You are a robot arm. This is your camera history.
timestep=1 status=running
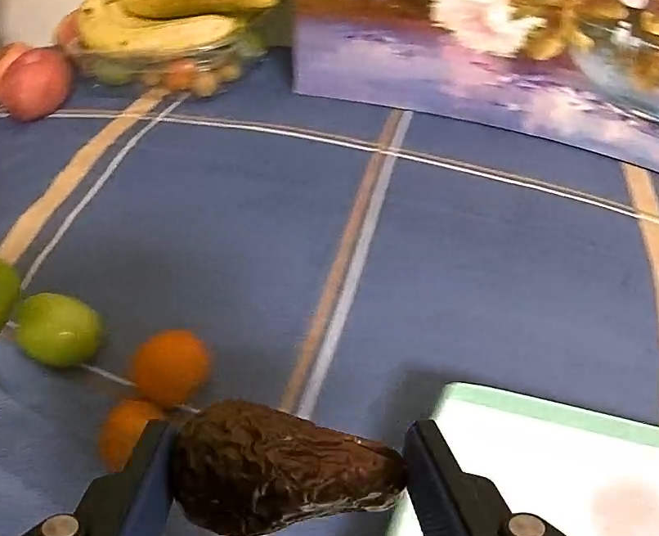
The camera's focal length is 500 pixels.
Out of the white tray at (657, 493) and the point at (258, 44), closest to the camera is the white tray at (657, 493).
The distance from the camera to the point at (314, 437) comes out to 109mm.
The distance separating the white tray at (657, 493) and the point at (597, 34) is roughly 316mm.
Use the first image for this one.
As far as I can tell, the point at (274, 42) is 471mm from the camera.
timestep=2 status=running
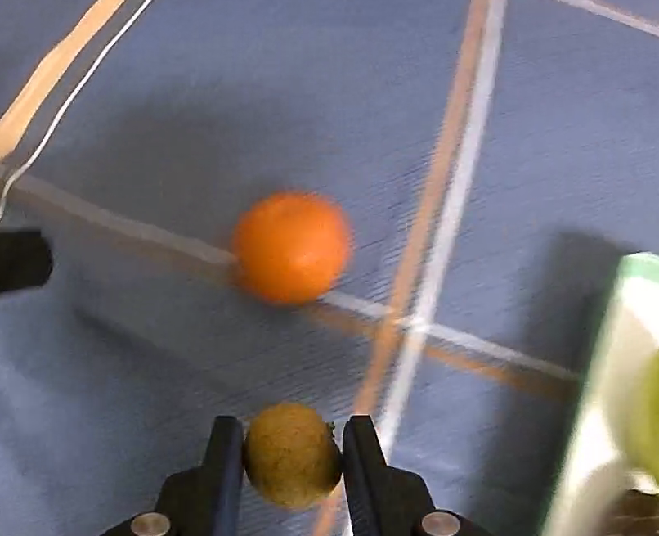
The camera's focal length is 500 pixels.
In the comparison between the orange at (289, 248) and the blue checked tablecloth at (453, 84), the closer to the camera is the orange.
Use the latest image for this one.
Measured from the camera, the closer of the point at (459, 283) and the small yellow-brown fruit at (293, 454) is the small yellow-brown fruit at (293, 454).
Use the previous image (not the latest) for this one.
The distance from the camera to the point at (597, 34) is 317mm.
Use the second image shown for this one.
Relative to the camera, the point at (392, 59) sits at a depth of 223mm.
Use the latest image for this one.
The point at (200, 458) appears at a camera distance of 154mm.
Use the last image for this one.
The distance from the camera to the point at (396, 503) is 87mm.
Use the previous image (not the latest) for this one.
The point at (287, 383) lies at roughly 239mm from the camera.
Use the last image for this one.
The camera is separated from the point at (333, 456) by 119mm.
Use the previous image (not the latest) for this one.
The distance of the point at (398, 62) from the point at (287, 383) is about 275mm.
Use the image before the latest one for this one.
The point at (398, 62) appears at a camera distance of 380mm.
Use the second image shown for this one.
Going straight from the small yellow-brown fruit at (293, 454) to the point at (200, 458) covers 55mm.
